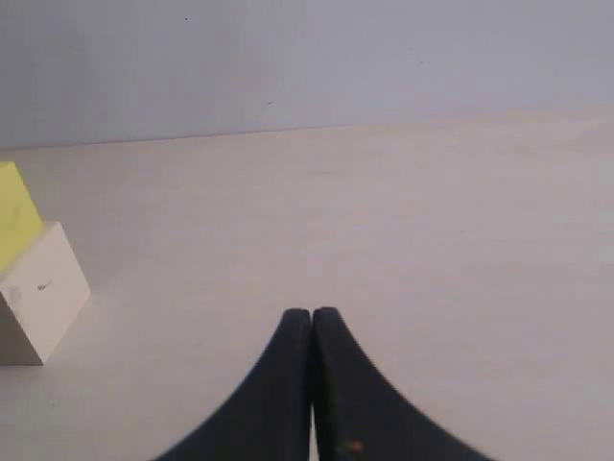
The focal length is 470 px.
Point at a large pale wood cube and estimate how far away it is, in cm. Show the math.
Pixel: (43, 285)
Opposite edges: (45, 223), (45, 361)
Span in pixels = 361 − 223 = 138 px
Actual span ≈ 10.8 cm
Distance from the camera = focal length × actual span / span in pixels = 470 × 10.8 / 138 = 36.8 cm
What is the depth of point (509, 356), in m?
0.333
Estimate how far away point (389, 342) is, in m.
0.353
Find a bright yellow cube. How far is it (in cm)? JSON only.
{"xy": [20, 220], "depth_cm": 35.4}
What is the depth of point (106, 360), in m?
0.366
